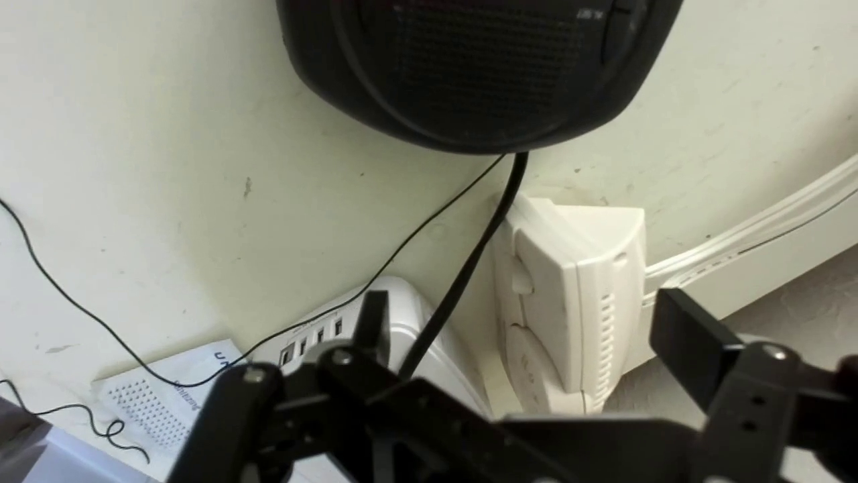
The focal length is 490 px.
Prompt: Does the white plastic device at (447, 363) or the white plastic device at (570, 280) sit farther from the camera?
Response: the white plastic device at (447, 363)

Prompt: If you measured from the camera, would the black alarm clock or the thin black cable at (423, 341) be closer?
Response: the black alarm clock

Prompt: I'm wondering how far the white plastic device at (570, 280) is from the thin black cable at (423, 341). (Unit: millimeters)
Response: ~73 mm

